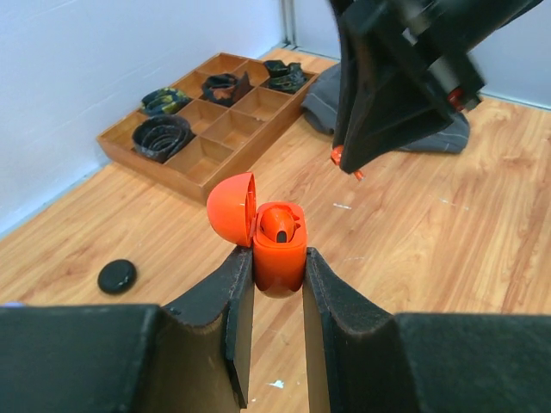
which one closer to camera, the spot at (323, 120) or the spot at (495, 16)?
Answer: the spot at (495, 16)
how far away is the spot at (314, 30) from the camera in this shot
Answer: about 34 in
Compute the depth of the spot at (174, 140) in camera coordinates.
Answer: about 22 in
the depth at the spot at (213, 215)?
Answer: about 5 in
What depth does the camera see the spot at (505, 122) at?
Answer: about 23 in
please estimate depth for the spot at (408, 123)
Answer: about 9 in
